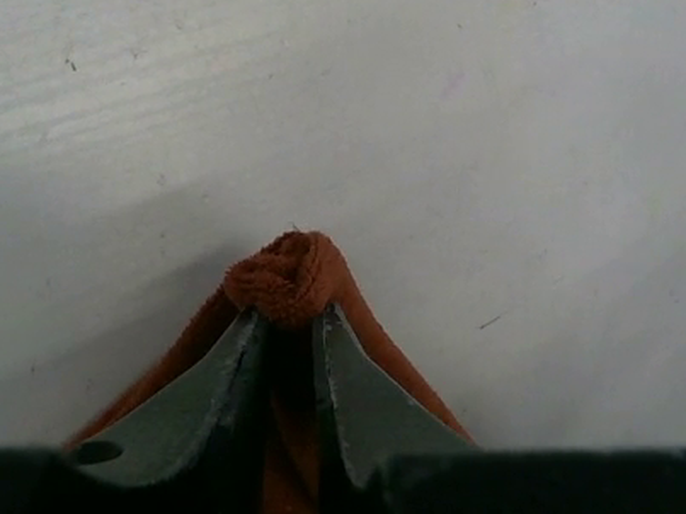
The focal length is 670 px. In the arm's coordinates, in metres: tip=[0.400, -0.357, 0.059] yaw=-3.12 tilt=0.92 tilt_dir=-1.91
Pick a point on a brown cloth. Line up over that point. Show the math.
Brown cloth: at (286, 271)
Where the gripper would land: (233, 284)
Error right in the picture: about -0.004 m
Error up in the picture: about 0.009 m
Picture right, in the arm's axes = (cos(yaw), sin(yaw)) = (cos(-3.12), sin(-3.12)) = (-1.000, -0.022)
Picture up, in the arm's axes = (-sin(yaw), cos(yaw)) = (0.022, -1.000)
Move = error right * picture right + error up * picture up = -0.004 * (-1.000, -0.022) + 0.009 * (0.022, -1.000) = (0.004, -0.009) m
Target = tip + move = (0.400, -0.357) + (0.004, -0.009) = (0.404, -0.366) m
Distance to move = sqrt(0.004^2 + (-0.009)^2) = 0.010 m
Lined up to begin with (within 0.02 m)? 0.010 < 0.02, so yes
